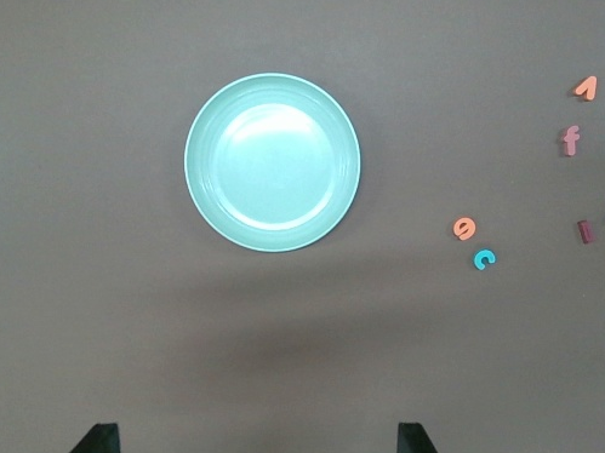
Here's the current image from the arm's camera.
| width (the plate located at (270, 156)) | 7.7 inches. |
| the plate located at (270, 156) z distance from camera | 21.4 inches. |
